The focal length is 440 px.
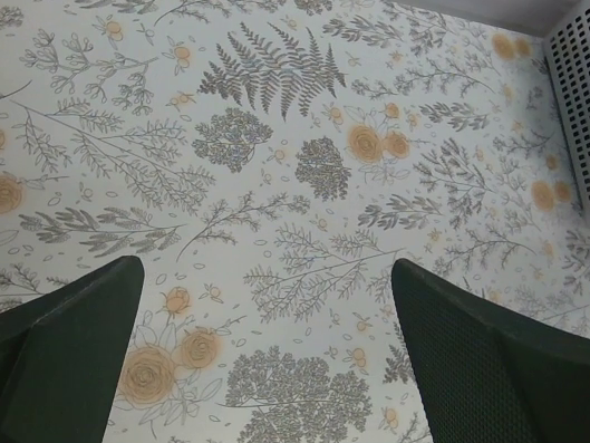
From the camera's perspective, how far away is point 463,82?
52.9cm

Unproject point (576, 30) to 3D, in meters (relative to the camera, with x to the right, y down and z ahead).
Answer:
(0.350, -0.238, 0.557)

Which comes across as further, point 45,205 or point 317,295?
point 317,295

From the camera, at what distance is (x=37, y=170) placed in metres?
0.296

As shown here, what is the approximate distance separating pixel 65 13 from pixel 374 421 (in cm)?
41.7

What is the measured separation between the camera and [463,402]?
0.096 m

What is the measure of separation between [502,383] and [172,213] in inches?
11.33

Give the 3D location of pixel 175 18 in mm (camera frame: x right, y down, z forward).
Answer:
(-104, -177, 371)

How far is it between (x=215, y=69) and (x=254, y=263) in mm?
173

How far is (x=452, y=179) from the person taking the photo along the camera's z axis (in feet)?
1.587

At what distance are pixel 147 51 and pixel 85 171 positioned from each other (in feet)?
0.383

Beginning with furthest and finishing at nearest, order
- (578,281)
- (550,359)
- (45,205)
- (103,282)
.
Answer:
(578,281)
(45,205)
(103,282)
(550,359)

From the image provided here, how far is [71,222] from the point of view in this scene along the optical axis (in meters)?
0.300

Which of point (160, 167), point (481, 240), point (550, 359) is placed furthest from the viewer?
point (481, 240)

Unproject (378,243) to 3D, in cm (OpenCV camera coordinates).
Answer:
(7.8, 2.1, 41.8)

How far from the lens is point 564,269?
53.7 centimetres

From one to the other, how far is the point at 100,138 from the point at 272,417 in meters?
0.250

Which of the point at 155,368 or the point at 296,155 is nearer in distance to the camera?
the point at 155,368

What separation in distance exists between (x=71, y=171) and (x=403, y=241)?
0.986 feet

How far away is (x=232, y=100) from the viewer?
38.0cm

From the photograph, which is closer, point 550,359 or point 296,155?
point 550,359

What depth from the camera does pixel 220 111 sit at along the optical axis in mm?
372

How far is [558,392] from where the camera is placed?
2.59 inches
